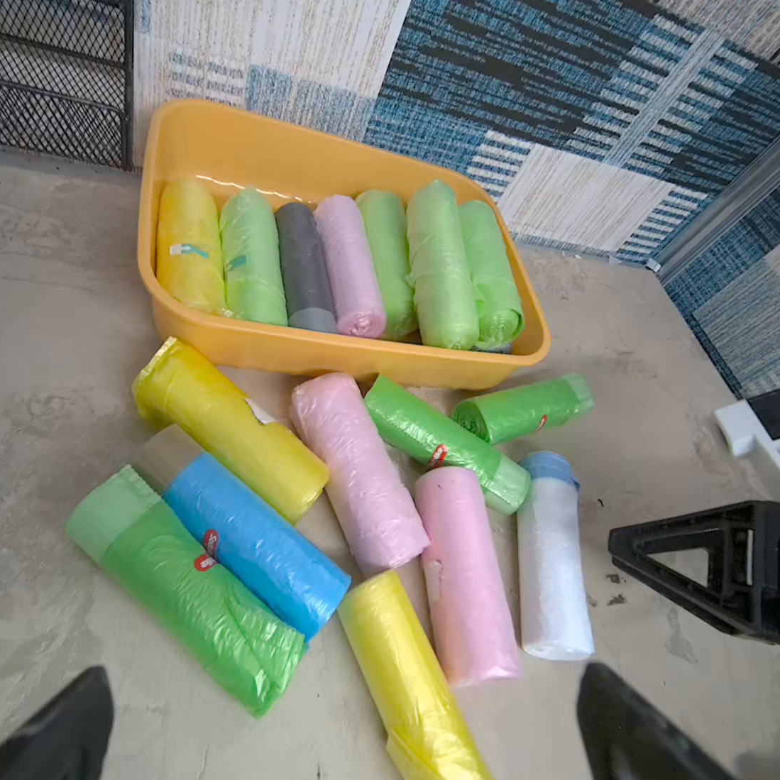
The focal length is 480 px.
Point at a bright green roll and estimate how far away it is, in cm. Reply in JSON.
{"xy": [254, 288], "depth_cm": 35.9}
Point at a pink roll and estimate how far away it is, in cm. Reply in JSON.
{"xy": [467, 601], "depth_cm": 30.7}
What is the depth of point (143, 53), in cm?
39.6
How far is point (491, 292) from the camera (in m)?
0.407
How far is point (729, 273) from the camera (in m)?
0.686
